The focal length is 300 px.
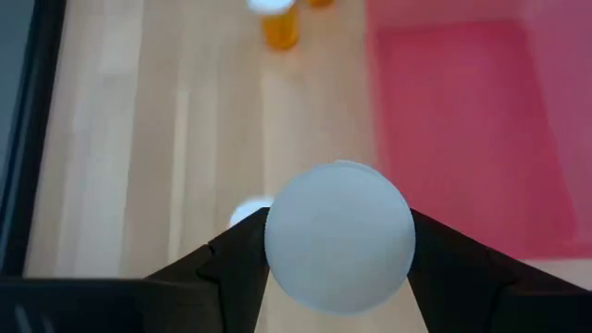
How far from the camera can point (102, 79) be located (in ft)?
1.115

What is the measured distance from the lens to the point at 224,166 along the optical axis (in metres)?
0.303

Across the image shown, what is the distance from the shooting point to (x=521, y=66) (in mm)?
307

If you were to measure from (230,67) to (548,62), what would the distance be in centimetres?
33.0

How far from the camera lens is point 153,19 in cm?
35.6

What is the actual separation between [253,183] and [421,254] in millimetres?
226

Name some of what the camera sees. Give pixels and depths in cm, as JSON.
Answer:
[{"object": "white cap", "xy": [338, 237], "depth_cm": 8.7}]

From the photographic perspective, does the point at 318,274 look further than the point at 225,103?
No

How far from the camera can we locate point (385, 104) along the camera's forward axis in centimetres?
30.7

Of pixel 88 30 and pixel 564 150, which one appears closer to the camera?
pixel 564 150

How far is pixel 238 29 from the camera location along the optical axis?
0.344 meters

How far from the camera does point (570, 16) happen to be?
0.315 metres

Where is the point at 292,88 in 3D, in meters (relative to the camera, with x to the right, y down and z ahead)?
(-0.006, -0.086, 0.319)

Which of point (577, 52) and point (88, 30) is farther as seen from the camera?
point (88, 30)

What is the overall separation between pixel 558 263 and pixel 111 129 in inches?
17.83

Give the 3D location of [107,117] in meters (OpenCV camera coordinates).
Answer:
(-0.210, -0.057, 0.327)

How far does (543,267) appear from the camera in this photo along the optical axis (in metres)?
0.260

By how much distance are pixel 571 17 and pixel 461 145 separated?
19.1cm
